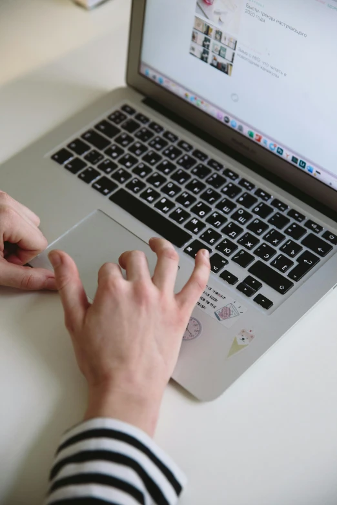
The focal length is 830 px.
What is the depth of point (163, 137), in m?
0.809
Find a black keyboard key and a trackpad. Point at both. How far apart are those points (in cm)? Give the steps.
Black keyboard key: at (150, 217), depth ~ 74.3 cm
Trackpad: at (95, 247), depth ~ 72.4 cm
Difference across the image ~ 5.5 cm
Depth difference = 74.3 - 72.4 = 1.9 cm
Distance = sqrt(difference across the image**2 + depth difference**2) = sqrt(5.5**2 + 1.9**2) = 5.8 cm
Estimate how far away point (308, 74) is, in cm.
69.8
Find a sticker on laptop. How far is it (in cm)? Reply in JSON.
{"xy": [221, 306], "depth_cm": 68.3}
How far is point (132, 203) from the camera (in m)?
0.753
